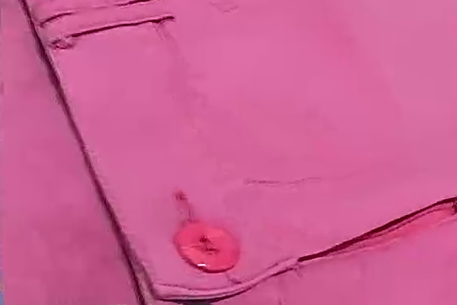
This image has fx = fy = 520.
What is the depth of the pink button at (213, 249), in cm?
12.4
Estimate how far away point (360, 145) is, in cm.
17.0
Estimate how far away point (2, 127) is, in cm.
15.1
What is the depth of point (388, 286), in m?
0.14
